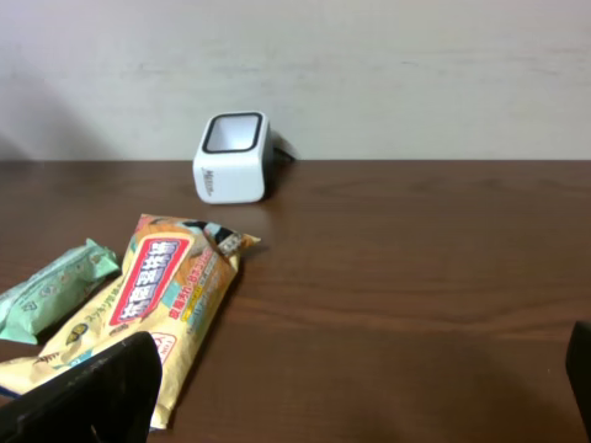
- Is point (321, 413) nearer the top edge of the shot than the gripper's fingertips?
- no
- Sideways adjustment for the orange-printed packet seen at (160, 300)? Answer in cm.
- 14.9 centimetres to the left
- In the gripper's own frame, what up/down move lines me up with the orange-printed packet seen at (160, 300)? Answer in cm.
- 11.0 centimetres down
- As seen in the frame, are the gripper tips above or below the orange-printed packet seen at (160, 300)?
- below
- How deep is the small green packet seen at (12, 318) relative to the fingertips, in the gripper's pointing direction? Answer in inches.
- 7.1 inches
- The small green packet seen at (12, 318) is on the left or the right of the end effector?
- left
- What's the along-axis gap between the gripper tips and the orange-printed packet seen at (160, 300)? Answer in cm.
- 17.6 centimetres
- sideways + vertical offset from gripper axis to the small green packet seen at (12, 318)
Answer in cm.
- 27.3 centimetres to the left and 13.0 centimetres down
